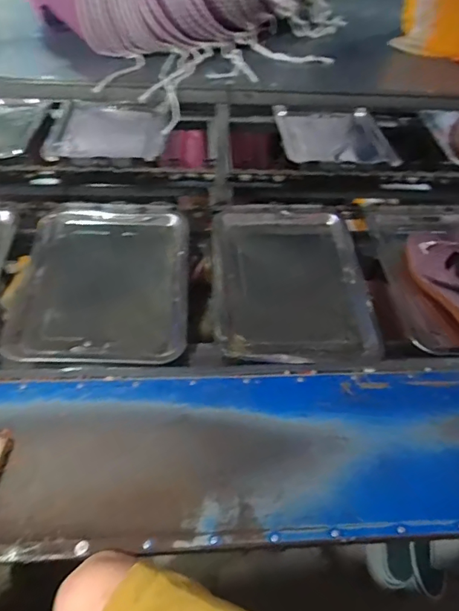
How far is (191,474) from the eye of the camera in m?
0.626

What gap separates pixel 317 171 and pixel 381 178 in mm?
229

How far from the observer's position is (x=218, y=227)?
0.902 metres

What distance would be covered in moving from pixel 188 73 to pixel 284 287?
37.5cm

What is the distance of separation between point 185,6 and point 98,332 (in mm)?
466

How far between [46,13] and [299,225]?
0.520 meters

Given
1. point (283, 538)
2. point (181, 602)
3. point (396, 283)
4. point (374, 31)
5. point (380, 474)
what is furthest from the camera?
point (374, 31)

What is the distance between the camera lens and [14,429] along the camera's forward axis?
0.659 metres

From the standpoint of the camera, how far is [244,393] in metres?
0.716

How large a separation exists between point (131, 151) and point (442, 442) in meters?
0.969

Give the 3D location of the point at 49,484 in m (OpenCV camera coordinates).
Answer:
(-0.239, 0.238, 0.607)

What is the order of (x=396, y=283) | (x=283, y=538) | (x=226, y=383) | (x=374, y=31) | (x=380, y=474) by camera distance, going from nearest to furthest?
1. (x=283, y=538)
2. (x=380, y=474)
3. (x=226, y=383)
4. (x=396, y=283)
5. (x=374, y=31)

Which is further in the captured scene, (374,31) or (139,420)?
(374,31)

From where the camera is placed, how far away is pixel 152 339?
71.8 cm

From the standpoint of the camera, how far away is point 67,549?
0.559 meters

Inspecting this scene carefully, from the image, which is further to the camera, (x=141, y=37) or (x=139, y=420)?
(x=139, y=420)

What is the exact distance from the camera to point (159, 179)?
1025mm

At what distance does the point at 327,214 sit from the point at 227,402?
456mm

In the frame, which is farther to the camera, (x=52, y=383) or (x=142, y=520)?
(x=52, y=383)

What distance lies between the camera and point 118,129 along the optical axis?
3.877ft

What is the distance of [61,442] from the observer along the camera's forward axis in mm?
640

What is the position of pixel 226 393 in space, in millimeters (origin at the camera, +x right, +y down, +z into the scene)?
(-5, 141, 717)

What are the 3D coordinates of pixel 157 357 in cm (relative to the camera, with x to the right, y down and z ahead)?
(-11.0, 8.0, 69.5)
